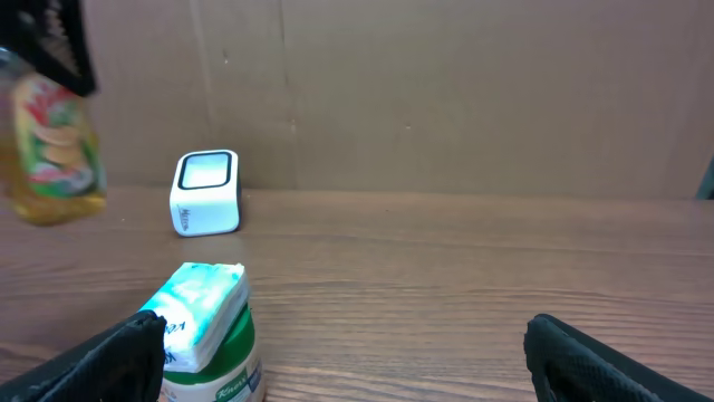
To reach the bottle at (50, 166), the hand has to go left.
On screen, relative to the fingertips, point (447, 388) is lower.
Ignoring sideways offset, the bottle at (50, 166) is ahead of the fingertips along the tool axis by 171 millimeters.
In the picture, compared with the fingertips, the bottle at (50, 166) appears higher.
